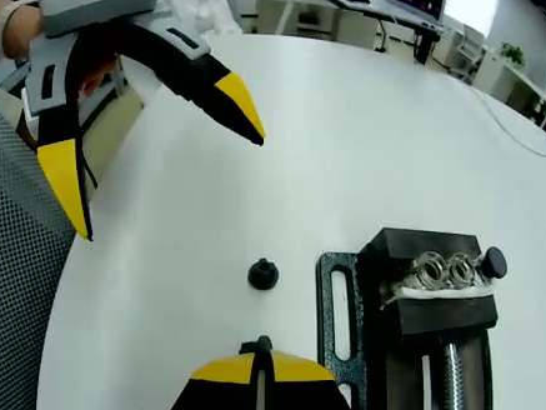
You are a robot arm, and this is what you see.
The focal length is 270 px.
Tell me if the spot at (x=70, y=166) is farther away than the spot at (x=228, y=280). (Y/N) N
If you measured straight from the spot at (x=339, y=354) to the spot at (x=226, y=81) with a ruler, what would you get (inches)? Best guess: 7.1 in.
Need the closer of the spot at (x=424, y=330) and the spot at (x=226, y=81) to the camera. The spot at (x=424, y=330), by the look of it.
